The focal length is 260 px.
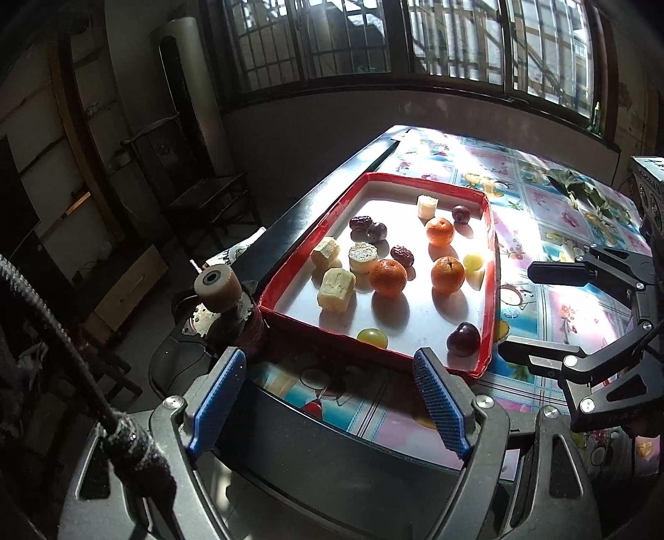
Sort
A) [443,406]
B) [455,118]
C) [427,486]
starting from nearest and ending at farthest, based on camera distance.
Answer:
1. [443,406]
2. [427,486]
3. [455,118]

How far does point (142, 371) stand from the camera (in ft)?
3.359

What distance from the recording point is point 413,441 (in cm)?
15.5

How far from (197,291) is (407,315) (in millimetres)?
182

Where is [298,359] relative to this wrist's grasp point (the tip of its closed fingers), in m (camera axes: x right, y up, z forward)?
(-0.027, -0.035, 0.089)

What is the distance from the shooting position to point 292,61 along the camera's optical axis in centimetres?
128.6

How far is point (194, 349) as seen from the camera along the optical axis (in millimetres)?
230

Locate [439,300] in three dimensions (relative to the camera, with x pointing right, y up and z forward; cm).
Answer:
(10.9, -1.9, 23.8)

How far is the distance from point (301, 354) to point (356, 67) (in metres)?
1.761

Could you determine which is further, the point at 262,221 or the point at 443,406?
the point at 262,221

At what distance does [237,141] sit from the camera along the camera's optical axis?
1736mm

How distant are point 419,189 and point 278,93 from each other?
5.494ft

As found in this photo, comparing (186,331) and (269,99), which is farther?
(269,99)

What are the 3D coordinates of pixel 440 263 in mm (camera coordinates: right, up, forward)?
(108, 17, 232)

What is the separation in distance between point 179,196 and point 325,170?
3.304 ft

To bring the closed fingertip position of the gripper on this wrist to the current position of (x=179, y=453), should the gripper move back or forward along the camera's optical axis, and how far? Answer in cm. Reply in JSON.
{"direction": "back", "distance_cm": 8.0}

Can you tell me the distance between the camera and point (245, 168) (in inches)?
75.36

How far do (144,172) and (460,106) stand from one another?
6.001ft

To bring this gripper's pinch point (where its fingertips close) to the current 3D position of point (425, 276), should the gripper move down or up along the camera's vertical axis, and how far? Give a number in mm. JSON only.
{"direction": "up", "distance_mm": 39}

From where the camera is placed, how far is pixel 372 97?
1.164 metres

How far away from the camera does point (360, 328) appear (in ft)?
0.758

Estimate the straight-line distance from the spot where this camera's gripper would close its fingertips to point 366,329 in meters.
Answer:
0.089

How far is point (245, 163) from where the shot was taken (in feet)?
6.153

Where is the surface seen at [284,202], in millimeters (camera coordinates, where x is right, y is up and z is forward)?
(-361, 636, 1975)

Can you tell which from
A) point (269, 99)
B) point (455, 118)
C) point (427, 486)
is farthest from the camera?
point (269, 99)

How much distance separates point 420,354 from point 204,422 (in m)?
0.093

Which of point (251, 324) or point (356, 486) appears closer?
point (356, 486)
